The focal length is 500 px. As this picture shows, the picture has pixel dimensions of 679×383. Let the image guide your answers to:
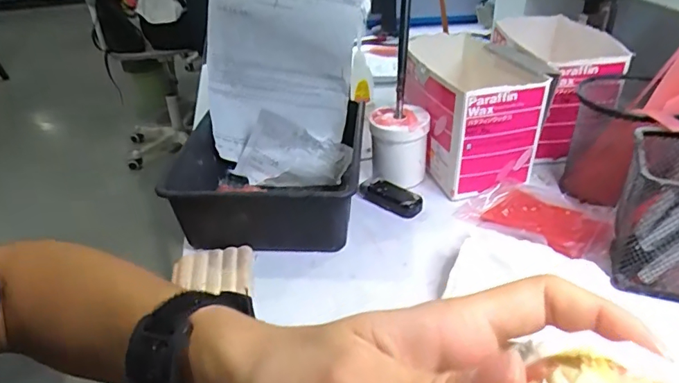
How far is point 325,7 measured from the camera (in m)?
0.483

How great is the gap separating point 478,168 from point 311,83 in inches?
7.35

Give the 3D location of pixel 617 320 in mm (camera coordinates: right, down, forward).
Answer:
(88, 41, 159)

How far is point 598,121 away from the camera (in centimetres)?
43.7

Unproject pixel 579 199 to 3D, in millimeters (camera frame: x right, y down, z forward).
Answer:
(213, 7, 444)

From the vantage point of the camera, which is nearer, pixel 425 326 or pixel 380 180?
pixel 425 326

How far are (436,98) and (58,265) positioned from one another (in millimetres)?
340

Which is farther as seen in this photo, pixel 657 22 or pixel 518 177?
pixel 657 22

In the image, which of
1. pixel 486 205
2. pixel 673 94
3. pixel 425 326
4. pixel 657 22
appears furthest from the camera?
pixel 657 22

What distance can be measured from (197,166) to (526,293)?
1.154 feet

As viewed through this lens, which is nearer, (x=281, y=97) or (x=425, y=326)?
(x=425, y=326)

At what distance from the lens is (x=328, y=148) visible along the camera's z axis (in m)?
0.497

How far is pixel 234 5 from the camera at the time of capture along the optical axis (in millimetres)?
509

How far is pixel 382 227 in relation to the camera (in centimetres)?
44.7

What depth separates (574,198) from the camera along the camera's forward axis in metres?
0.449

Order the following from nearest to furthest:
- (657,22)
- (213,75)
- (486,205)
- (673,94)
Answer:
1. (673,94)
2. (486,205)
3. (213,75)
4. (657,22)

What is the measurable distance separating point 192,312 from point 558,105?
1.303 feet

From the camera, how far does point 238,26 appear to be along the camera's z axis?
0.503m

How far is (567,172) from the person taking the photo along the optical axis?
0.463m

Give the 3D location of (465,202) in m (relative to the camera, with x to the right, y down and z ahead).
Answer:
(0.114, 0.010, 0.456)

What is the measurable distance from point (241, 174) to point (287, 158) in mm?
51

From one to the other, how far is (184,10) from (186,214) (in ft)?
6.048

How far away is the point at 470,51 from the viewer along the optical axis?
20.83 inches
